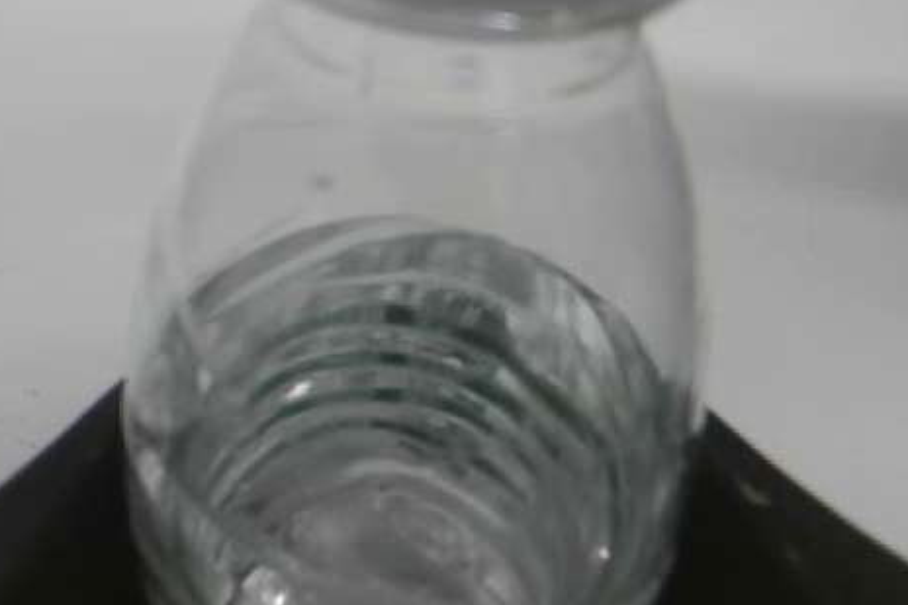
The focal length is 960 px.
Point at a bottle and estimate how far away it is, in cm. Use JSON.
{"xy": [468, 149], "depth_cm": 29.9}
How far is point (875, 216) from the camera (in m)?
0.267
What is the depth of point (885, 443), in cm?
20.4
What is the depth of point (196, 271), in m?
0.244
